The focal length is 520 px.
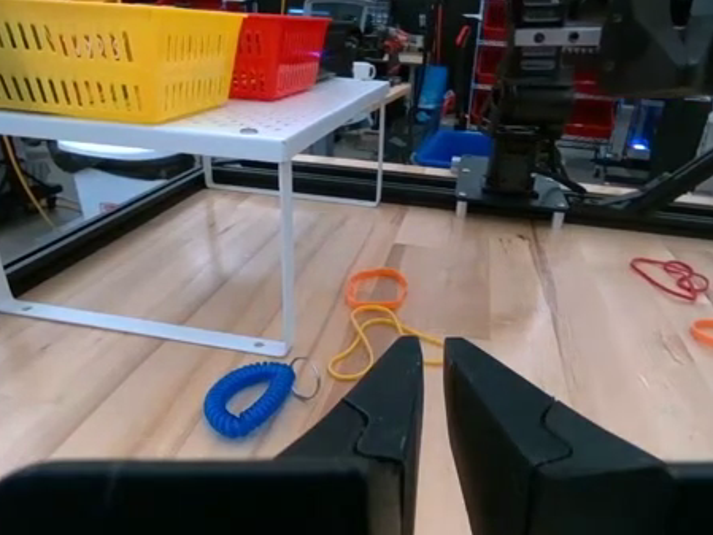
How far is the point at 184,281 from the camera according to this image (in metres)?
0.42

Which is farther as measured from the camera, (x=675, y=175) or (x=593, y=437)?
(x=675, y=175)

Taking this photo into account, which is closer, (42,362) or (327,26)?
(42,362)

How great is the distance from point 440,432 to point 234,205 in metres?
0.39

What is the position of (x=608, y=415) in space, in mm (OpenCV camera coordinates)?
(144, 85, 284)

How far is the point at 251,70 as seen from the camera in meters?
0.37

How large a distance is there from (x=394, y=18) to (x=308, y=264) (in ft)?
11.36

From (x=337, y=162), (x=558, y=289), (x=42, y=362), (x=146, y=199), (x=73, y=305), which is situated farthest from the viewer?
(x=337, y=162)

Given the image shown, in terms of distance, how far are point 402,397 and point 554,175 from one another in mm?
574

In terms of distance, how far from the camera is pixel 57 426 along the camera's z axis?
268 millimetres

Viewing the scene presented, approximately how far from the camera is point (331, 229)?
0.53m

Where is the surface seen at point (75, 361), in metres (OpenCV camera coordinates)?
(-0.169, 0.057, 0.318)

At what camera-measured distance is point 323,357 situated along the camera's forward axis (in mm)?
327

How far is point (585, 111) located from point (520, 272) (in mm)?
3394

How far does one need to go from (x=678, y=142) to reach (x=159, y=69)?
3664 mm

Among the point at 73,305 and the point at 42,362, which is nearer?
the point at 42,362

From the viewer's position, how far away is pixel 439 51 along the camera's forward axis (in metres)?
3.42

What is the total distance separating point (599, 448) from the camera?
59 mm

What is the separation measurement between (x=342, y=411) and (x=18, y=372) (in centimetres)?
30.7

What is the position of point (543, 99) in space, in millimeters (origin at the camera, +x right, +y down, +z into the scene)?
(189, -169, 507)

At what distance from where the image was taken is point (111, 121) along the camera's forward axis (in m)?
0.28

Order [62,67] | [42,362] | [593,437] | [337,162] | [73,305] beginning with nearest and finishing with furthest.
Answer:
[593,437] → [62,67] → [42,362] → [73,305] → [337,162]

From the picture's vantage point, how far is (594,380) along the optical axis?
0.31m
